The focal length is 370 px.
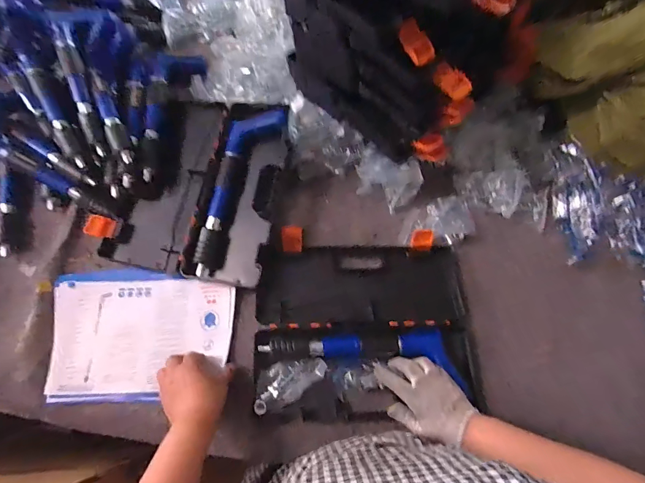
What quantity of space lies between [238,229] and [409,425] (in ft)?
1.353

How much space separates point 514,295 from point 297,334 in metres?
0.385

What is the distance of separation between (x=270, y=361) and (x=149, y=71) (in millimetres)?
614

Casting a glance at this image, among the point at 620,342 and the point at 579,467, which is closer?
the point at 579,467

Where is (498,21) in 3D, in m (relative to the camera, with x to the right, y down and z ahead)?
(0.311, -0.389, 0.651)

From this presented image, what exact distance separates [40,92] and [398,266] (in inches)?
28.39

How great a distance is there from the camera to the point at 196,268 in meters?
0.604

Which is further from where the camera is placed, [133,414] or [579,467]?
[133,414]

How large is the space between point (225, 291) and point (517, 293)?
19.83 inches

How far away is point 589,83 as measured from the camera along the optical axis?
0.683m

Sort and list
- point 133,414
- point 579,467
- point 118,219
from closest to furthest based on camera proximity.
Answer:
point 579,467
point 133,414
point 118,219

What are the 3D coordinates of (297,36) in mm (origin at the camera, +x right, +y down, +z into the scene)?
(-43, -344, 617)

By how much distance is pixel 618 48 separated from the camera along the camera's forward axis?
62.5 centimetres

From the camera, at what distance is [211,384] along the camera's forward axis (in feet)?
1.625

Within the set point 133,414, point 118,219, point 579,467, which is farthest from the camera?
point 118,219

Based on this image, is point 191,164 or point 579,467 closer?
point 579,467

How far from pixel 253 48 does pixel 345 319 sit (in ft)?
1.920

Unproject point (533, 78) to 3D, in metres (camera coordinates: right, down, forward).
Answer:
(0.403, -0.313, 0.704)

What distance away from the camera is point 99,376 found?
579 mm

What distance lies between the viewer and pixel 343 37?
1.783 feet

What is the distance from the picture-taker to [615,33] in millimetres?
628

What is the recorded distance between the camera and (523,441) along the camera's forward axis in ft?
1.414

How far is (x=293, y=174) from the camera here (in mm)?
699
